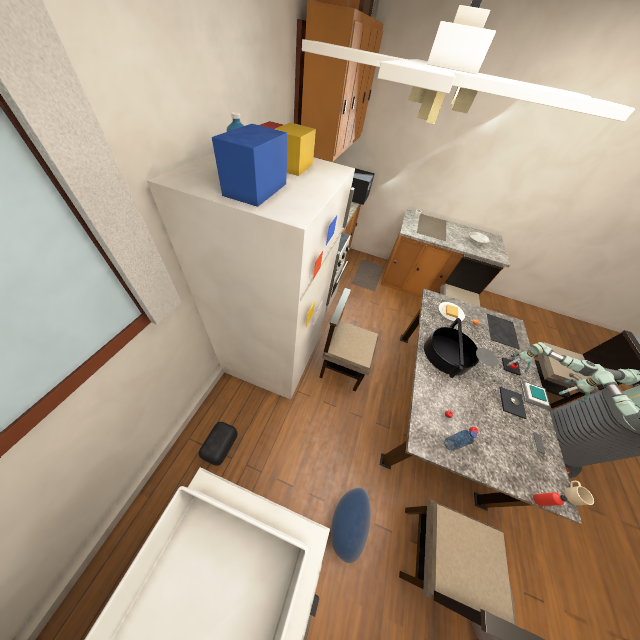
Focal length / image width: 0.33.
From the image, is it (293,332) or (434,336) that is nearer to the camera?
(293,332)

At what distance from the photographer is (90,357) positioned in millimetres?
1145

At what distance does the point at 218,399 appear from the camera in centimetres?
232.2

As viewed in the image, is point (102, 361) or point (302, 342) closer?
point (102, 361)

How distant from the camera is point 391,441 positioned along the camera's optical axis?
2.275 metres

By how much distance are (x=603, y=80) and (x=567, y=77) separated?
292 mm

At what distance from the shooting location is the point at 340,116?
2.071 m

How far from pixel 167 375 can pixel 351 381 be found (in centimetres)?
172.4

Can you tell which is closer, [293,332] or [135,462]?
[293,332]

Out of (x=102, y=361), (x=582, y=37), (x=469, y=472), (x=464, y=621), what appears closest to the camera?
(x=102, y=361)

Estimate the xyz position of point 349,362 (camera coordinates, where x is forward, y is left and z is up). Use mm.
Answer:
(2191, -271, -390)

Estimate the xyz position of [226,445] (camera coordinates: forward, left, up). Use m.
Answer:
(1.942, 0.760, -1.020)

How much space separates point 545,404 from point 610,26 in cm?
319.0

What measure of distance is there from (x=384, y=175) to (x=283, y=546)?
3.898 m

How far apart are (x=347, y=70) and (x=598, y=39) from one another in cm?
224.9

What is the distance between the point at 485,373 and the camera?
6.514 feet

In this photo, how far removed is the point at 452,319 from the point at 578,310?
10.026 ft

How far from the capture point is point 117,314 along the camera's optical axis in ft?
3.949

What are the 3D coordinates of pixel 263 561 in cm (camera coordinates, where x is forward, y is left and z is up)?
(98.0, 23.2, -99.1)

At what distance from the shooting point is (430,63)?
86.4cm

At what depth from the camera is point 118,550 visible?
1611 millimetres

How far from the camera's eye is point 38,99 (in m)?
0.676

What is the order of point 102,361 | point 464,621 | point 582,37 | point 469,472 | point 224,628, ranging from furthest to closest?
point 582,37, point 464,621, point 469,472, point 102,361, point 224,628
